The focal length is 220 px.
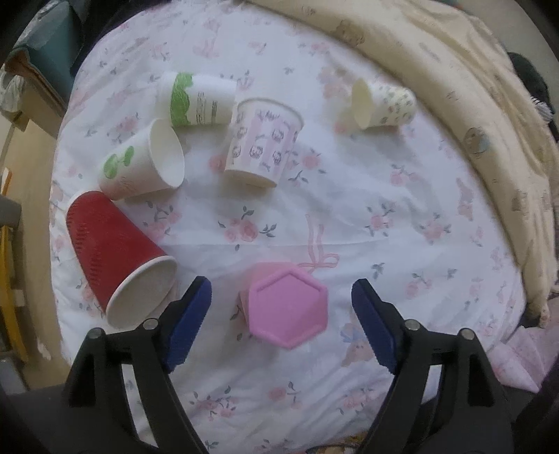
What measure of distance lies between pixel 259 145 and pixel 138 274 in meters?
0.138

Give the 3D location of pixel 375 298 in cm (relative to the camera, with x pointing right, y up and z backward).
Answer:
(4.5, -3.6, -9.2)

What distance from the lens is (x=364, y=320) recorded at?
0.093 metres

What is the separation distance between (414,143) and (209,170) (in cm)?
27.8

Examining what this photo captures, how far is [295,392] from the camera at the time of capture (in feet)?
0.590

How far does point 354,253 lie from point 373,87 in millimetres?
192

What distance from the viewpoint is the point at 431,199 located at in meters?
0.242

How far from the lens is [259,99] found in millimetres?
169

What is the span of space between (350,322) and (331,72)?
349 mm

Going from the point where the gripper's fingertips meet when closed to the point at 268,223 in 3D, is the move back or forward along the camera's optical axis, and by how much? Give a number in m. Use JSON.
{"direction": "forward", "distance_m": 0.086}

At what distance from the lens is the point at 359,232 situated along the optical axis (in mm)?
227

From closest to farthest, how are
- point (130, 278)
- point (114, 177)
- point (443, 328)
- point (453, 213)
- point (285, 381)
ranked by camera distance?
1. point (130, 278)
2. point (114, 177)
3. point (285, 381)
4. point (443, 328)
5. point (453, 213)

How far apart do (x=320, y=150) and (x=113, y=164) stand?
22.4 centimetres

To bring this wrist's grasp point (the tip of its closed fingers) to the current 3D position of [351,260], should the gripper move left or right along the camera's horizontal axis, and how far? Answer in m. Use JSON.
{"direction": "right", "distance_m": 0.075}

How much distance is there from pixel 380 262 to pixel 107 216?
0.921ft

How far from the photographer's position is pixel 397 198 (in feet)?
0.789

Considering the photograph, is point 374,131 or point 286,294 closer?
point 286,294

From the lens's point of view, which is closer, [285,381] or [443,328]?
[285,381]

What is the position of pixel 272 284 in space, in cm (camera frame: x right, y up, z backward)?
(-0.5, -3.5, -11.9)

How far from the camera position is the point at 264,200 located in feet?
0.721

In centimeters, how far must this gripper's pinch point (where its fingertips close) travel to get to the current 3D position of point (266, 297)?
1.7

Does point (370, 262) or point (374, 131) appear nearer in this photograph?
point (370, 262)

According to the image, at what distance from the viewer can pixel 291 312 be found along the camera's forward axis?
4.64 inches

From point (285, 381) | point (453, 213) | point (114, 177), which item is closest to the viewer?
point (114, 177)

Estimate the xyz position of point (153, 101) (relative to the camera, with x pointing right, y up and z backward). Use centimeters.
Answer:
(-17.1, 16.4, -21.7)

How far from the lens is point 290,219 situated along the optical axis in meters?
0.220

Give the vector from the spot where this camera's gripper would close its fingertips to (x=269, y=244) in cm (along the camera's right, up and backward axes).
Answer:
(-1.1, 1.4, -8.2)
